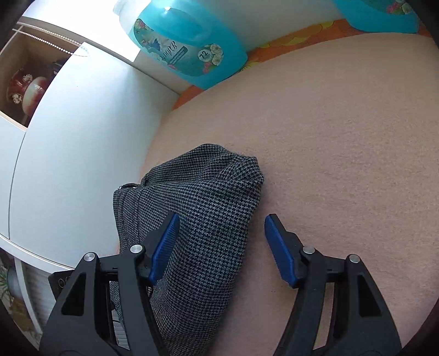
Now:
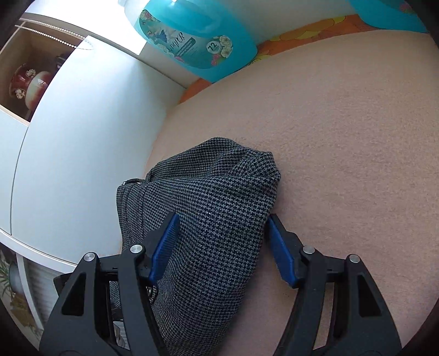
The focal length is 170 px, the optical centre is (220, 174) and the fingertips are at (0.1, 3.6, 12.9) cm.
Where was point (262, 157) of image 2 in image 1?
[246, 162]
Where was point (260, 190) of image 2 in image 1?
[244, 192]
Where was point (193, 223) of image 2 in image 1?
[183, 223]
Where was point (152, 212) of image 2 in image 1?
[147, 214]
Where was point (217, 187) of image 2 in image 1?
[205, 190]
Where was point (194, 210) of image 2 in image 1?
[185, 212]
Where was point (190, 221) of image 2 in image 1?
[181, 221]
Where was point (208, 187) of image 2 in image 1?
[197, 190]
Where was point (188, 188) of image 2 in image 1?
[179, 191]
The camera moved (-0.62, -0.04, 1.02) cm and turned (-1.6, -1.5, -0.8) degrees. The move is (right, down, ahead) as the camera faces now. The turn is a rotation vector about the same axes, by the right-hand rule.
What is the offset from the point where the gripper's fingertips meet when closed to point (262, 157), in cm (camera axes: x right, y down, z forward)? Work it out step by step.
Match in image 1: (246, 162)
Lens distortion: small
Corrected for the turn = (246, 162) rotated by (1.6, 1.5, 0.8) degrees = (251, 158)
Parallax in x = 251 − 262 = -11 px
Pixels from centre = 251 − 220 = 31 px
Depth = (focal length × move right − pixels from centre × move ahead) / parallax = (170 × (-0.62) − 31 × 1.02) / (-11) = (-105.4 − 31.62) / (-11) = -137.02 / (-11) = 12.5 cm
Right of the camera = (x − centre x) × depth / focal length = (262 − 220) × 12.5 / 170 = 3.1 cm
Down from the camera = (y − centre y) × depth / focal length = (157 − 174) × 12.5 / 170 = -1.2 cm
From the fingertips = (right, down, depth) − fingertips = (3.1, -1.2, 12.5) − (0.1, 3.6, 12.9) = (3.0, -4.8, -0.4) cm
Between the fingers? no
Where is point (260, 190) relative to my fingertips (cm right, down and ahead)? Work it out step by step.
Match in image 1: (244, 192)
Lens distortion: small
Corrected for the turn = (244, 192) rotated by (1.6, 1.5, 0.8) degrees = (248, 188)
Parallax in x = 248 − 260 = -12 px
Pixels from centre = 248 − 220 = 28 px
Depth = (focal length × move right − pixels from centre × move ahead) / parallax = (170 × (-0.62) − 28 × 1.02) / (-12) = (-105.4 − 28.56) / (-12) = -133.96 / (-12) = 11.2 cm
Right of the camera = (x − centre x) × depth / focal length = (260 − 220) × 11.2 / 170 = 2.6 cm
Down from the camera = (y − centre y) × depth / focal length = (190 − 174) × 11.2 / 170 = 1.1 cm
From the fingertips = (right, down, depth) − fingertips = (2.6, 1.1, 11.2) − (0.1, 3.6, 12.9) = (2.5, -2.5, -1.7) cm
Between the fingers? no
